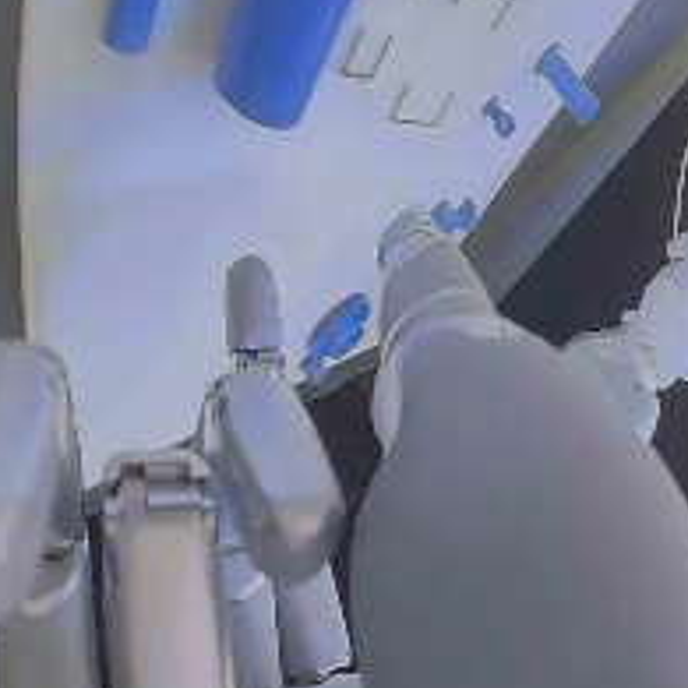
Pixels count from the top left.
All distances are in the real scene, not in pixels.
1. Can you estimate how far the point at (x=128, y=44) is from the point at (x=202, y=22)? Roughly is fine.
3 centimeters
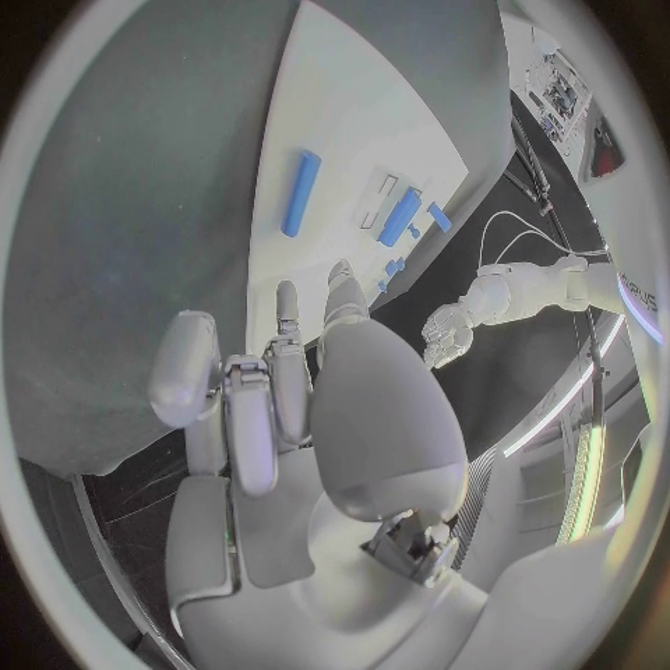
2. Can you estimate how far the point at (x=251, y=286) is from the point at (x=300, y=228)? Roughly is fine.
6 centimeters
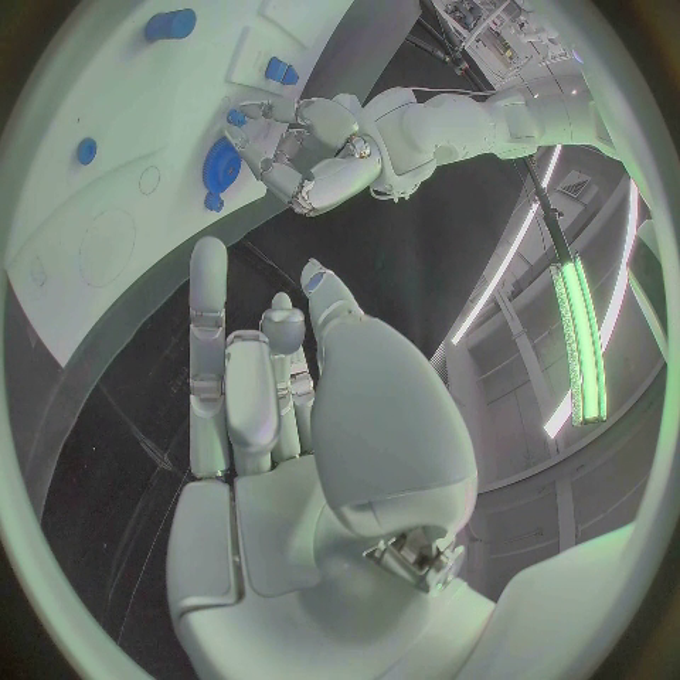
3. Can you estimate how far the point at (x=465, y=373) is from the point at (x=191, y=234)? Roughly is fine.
256 centimeters
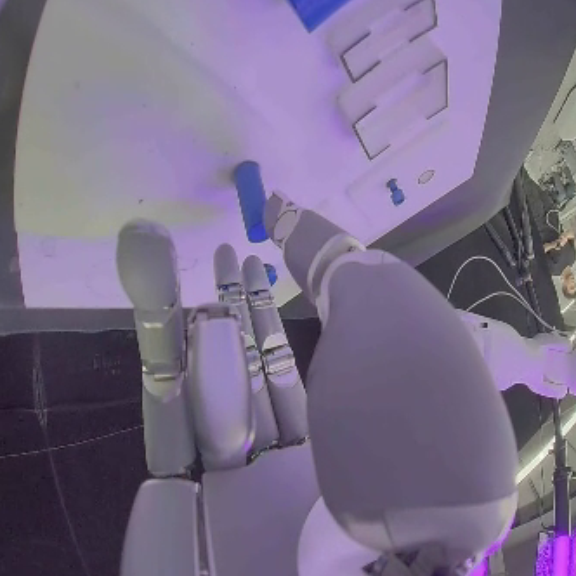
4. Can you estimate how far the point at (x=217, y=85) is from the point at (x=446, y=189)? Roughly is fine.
32 centimeters
